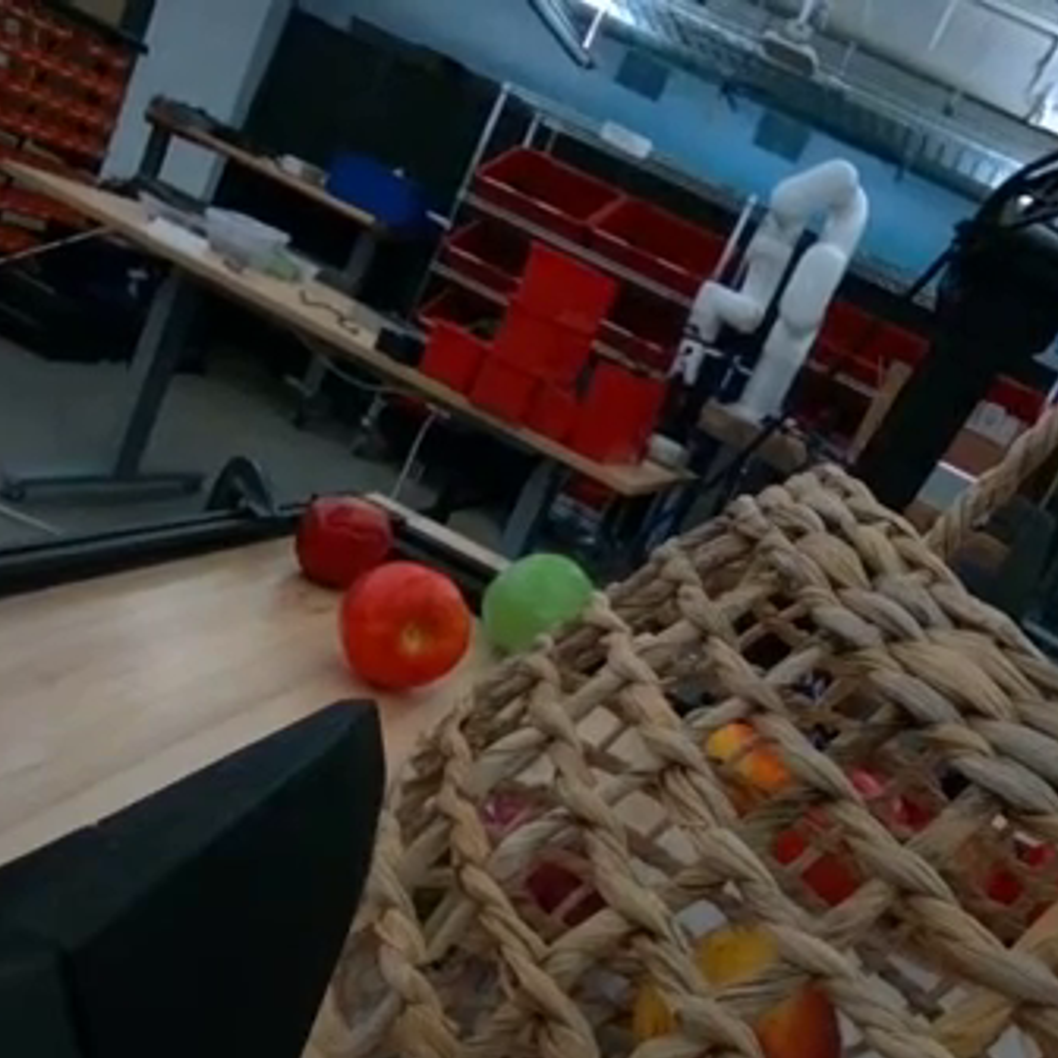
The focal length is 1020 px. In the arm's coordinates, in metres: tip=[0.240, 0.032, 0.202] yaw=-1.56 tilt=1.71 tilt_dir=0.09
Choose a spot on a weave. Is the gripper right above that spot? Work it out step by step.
Weave: pixel (782, 785)
Spot straight below the gripper: below the picture
Error right in the picture ≈ 0.021 m
Error up in the picture ≈ 0.057 m
Picture right, in the arm's axes = (cos(yaw), sin(yaw)) = (cos(-1.56), sin(-1.56)) = (0.011, -1.000)
Picture up, in the arm's axes = (-sin(yaw), cos(yaw)) = (1.000, 0.011)
Move = error right × picture right + error up × picture up = 0.021 × (0.011, -1.000) + 0.057 × (1.000, 0.011) = (0.057, -0.020) m
Target = tip + move = (0.240, 0.032) + (0.057, -0.020) = (0.297, 0.012) m
Distance to move = √(0.057² + (-0.020)²) = 0.060 m
Lined up (within 0.02 m)? 0.060 ≥ 0.02, so no
